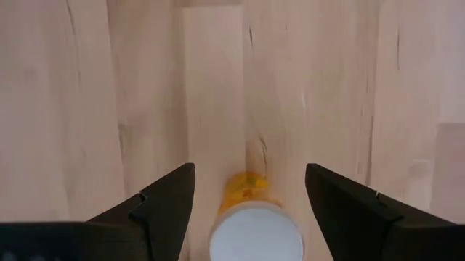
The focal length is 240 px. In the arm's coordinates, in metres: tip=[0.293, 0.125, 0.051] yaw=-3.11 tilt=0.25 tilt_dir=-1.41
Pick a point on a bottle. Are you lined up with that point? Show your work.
Bottle: pixel (253, 217)
Where the gripper would land: (249, 148)
Offset right in the image ≈ 0.000 m
Offset up in the image ≈ -0.020 m
Image right, in the arm's axes = (cos(yaw), sin(yaw)) = (cos(-3.11), sin(-3.11)) = (-1.000, -0.032)
Image up, in the arm's axes = (-sin(yaw), cos(yaw)) = (0.032, -1.000)
Move = offset right · image right + offset up · image up = 0.000 · (-1.000, -0.032) + (-0.020) · (0.032, -1.000) = (-0.001, 0.020) m
Goal = tip + move = (0.293, 0.125) + (-0.001, 0.020) = (0.292, 0.145) m
Length of the move = √((-0.001)² + 0.020²) = 0.02002 m
Lined up (within 0.02 m)? 0.02002 ≥ 0.02, so no
